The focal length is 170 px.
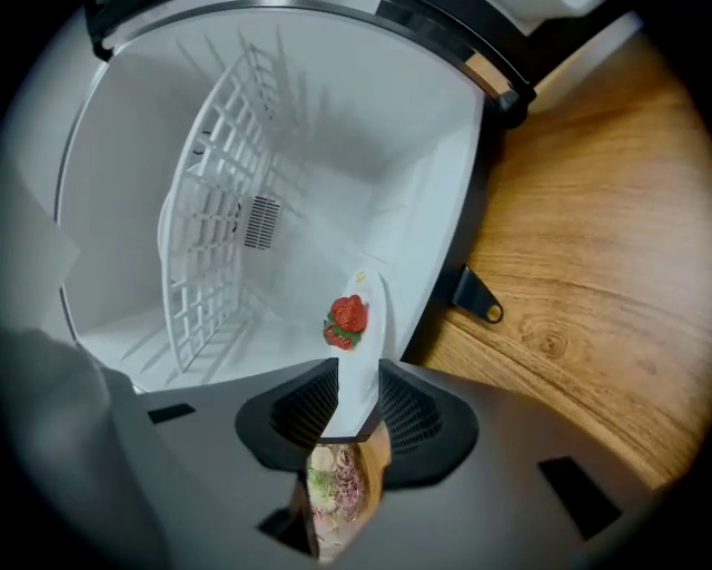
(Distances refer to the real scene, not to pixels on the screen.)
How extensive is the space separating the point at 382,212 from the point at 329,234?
106mm

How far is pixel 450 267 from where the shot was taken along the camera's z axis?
118 millimetres

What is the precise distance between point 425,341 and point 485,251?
0.313ft

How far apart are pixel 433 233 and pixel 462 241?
0.023 meters

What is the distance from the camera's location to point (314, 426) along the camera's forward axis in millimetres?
80

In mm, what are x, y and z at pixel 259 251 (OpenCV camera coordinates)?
(-170, -52, 271)

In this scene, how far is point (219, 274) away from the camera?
0.685ft

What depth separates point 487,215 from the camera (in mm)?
128

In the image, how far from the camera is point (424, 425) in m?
0.061

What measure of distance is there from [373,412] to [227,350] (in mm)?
216

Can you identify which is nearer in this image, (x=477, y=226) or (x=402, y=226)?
(x=477, y=226)

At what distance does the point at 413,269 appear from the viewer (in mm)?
135

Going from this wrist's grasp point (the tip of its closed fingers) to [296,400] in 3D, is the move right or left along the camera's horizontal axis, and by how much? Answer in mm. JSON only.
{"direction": "left", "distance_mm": 21}

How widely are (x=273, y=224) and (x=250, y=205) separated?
5.0 cm

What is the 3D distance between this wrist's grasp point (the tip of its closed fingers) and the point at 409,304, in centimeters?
6.5

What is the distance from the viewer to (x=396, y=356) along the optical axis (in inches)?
5.21

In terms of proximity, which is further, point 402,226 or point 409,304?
point 402,226

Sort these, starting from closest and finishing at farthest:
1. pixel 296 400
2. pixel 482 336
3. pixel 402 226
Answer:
pixel 296 400
pixel 482 336
pixel 402 226

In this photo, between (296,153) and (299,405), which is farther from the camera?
(296,153)

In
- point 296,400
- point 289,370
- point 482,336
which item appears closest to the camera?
point 296,400

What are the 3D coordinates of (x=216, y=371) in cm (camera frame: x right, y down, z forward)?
(-17.8, 11.5, 16.3)

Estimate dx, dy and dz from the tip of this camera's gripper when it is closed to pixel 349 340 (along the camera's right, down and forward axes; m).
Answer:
(0.000, 0.008, 0.062)

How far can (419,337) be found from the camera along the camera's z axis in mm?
131

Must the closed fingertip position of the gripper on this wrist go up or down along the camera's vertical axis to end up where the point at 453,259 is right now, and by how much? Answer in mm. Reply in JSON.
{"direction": "up", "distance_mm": 69}

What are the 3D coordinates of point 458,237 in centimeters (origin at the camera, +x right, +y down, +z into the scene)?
(7.6, -3.2, 11.3)

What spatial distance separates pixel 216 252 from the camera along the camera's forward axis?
0.615 ft

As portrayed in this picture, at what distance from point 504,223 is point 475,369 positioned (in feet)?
0.402
